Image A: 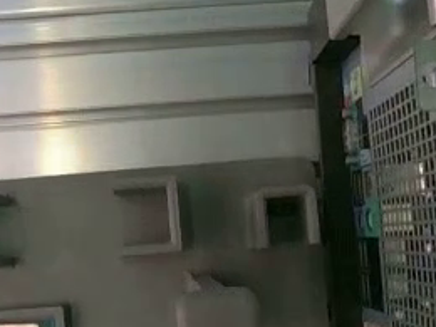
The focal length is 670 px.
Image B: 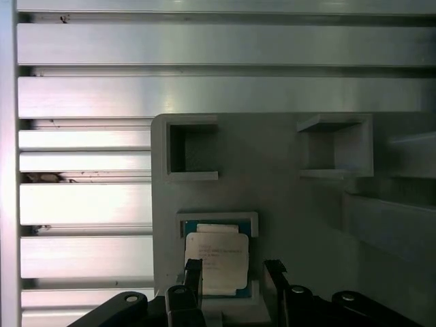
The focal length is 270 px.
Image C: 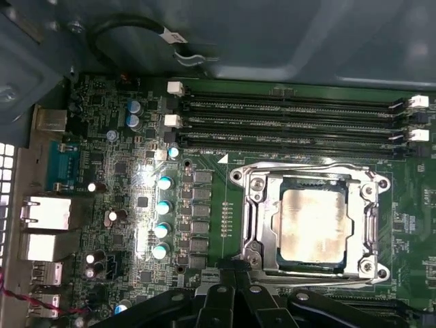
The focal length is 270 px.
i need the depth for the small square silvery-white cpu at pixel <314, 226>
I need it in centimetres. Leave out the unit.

16.5

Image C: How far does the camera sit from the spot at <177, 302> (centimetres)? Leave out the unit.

10.4

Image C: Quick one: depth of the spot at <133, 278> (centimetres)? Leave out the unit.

17.0

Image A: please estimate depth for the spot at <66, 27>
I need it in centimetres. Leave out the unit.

38.2

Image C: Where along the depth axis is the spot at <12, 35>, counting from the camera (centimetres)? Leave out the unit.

9.9

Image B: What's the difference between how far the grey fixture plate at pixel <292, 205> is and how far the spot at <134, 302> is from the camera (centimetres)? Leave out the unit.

10.2

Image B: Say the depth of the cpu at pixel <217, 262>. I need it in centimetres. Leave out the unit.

18.3

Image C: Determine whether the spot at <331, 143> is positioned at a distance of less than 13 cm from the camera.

no

